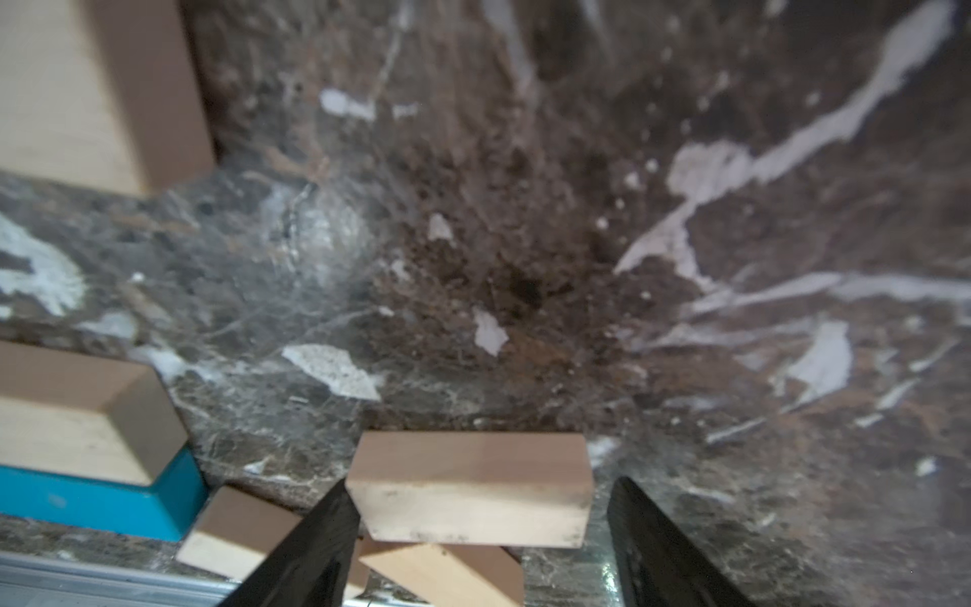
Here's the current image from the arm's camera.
**Question:** In the wrist-mounted camera's picture, how far above or below the tool's aim does the tan block at (468, 489) appear? Roughly is fine.
**Answer:** Moving 15 mm up aligns it.

